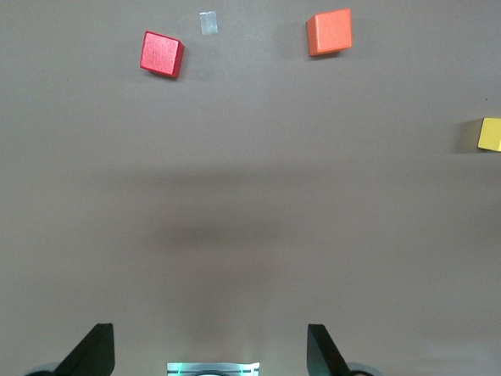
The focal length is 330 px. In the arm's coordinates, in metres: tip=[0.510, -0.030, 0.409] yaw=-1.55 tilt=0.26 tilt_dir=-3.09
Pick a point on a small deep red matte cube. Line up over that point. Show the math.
Small deep red matte cube: pixel (163, 51)
Going straight down, the gripper lands at: (223, 159)
Error right in the image ≈ -0.079 m
Error up in the image ≈ 0.167 m
Image right, in the arm's axes = (cos(yaw), sin(yaw)) = (cos(-1.55), sin(-1.55)) = (0.021, -1.000)
Image up, in the arm's axes = (-sin(yaw), cos(yaw)) = (1.000, 0.021)
Move = error right * image right + error up * image up = -0.079 * (0.021, -1.000) + 0.167 * (1.000, 0.021) = (0.165, 0.083) m
New position = tip + move = (0.510, -0.030) + (0.165, 0.083) = (0.675, 0.053) m
Distance to move = sqrt(0.165^2 + 0.083^2) = 0.185 m
Lined up before moving (within 0.02 m)? 0.185 >= 0.02, so no
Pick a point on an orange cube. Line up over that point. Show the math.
Orange cube: pixel (328, 29)
Going straight down, the gripper lands at: (223, 159)
Error right in the image ≈ 0.153 m
Error up in the image ≈ 0.190 m
Image right, in the arm's axes = (cos(yaw), sin(yaw)) = (cos(-1.55), sin(-1.55)) = (0.021, -1.000)
Image up, in the arm's axes = (-sin(yaw), cos(yaw)) = (1.000, 0.021)
Move = error right * image right + error up * image up = 0.153 * (0.021, -1.000) + 0.190 * (1.000, 0.021) = (0.193, -0.149) m
New position = tip + move = (0.510, -0.030) + (0.193, -0.149) = (0.703, -0.179) m
Distance to move = sqrt(0.193^2 + (-0.149)^2) = 0.244 m
Lined up before moving (within 0.02 m)? 0.244 >= 0.02, so no
